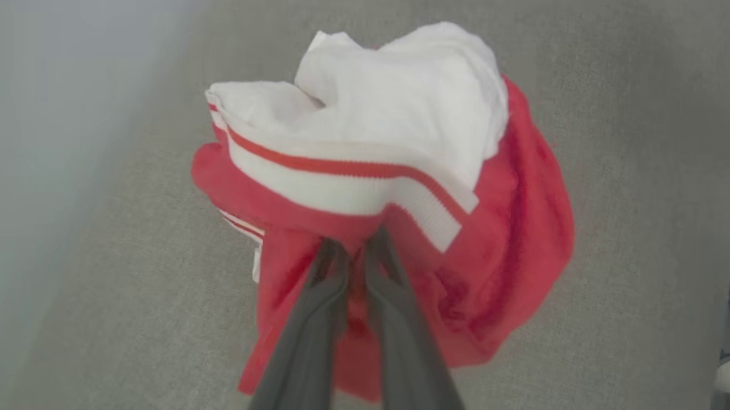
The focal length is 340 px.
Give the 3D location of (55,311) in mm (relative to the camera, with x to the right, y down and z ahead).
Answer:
(-270, 93, 291)

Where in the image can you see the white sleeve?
(403, 101)

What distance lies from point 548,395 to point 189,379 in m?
0.251

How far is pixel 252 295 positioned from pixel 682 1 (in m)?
0.467

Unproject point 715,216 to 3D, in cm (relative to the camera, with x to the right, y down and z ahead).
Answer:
(27.5, 0.9, 25.0)

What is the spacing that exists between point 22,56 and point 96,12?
3.83 inches

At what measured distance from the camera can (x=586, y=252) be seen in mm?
242

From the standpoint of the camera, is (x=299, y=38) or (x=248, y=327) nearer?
(x=248, y=327)

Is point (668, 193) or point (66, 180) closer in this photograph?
point (668, 193)

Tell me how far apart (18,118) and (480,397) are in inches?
20.39

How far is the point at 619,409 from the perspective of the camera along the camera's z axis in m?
0.217

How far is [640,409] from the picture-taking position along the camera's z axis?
21.7cm

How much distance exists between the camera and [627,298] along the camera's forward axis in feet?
0.771

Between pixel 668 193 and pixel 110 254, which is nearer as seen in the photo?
pixel 668 193

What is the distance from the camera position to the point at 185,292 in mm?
266

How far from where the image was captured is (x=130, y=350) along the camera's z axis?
0.262 metres

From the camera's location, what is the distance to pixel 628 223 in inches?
9.78

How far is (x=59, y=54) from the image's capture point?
371 millimetres
